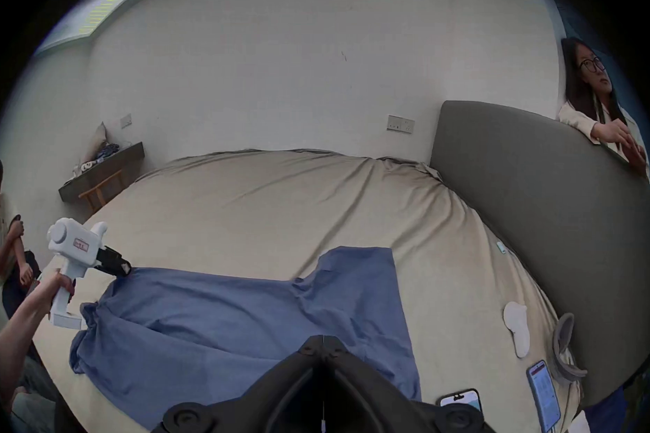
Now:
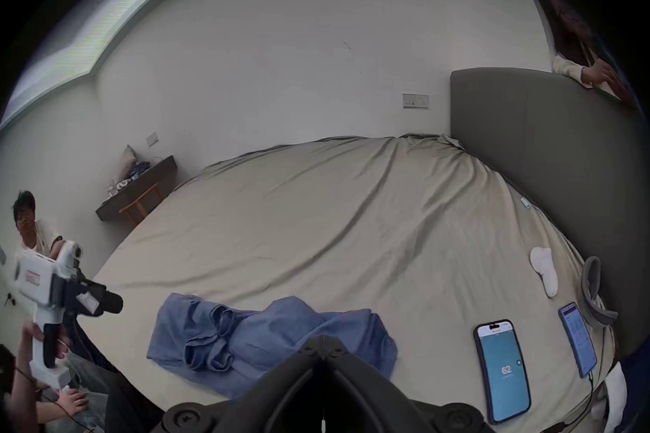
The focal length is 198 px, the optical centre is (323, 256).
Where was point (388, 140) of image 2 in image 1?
[364, 160]
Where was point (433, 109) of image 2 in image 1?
[416, 135]
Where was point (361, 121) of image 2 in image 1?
[340, 137]
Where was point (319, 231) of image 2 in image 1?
[273, 263]
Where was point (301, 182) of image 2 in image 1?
[264, 197]
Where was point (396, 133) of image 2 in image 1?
[374, 155]
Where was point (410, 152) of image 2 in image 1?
[386, 178]
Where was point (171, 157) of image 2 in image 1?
[141, 144]
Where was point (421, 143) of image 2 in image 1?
[398, 168]
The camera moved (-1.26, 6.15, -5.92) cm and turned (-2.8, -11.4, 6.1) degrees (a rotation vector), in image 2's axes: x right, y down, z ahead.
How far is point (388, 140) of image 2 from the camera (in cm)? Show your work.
In image 1: (364, 160)
Lens distortion: too large to triangulate
Estimated depth ~ 104.7 cm
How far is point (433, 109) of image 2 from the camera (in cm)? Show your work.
In image 1: (416, 135)
Lens distortion: too large to triangulate
Estimated depth ~ 93.1 cm
